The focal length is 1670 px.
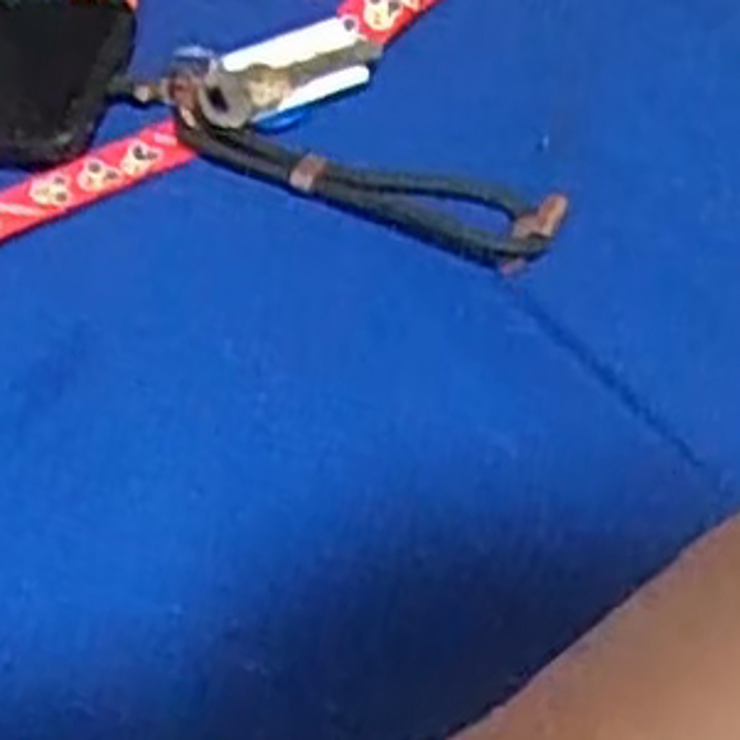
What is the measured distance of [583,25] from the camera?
1.953 feet

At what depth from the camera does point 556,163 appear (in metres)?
0.551

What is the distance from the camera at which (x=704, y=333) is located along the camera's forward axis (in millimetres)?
507

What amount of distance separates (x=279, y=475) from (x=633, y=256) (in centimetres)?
13.4

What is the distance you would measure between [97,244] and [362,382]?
0.108 metres

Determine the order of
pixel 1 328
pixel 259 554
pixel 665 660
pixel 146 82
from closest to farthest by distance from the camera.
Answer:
pixel 665 660, pixel 259 554, pixel 1 328, pixel 146 82

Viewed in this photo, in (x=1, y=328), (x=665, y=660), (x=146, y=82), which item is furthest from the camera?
(x=146, y=82)

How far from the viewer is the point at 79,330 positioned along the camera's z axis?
52.2cm

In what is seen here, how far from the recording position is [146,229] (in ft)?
1.794

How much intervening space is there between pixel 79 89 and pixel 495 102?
0.147m

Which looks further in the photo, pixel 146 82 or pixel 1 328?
pixel 146 82

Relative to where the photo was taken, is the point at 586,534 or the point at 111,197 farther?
the point at 111,197

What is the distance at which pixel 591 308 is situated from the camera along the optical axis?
51.2 cm

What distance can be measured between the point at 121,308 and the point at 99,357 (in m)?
0.019

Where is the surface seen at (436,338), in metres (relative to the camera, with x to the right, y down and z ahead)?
(0.020, -0.010, 0.509)

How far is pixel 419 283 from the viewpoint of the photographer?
1.720 feet

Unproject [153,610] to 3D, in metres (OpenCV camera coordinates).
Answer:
(-0.060, 0.066, 0.467)

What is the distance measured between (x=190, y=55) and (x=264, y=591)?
0.681 ft

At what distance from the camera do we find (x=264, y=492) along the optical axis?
1.582 ft

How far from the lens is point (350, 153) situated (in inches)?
21.80

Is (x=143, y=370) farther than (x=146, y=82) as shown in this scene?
No

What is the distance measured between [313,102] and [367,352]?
0.113m

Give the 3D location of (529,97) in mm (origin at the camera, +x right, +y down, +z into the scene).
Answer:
(55, -94, 570)
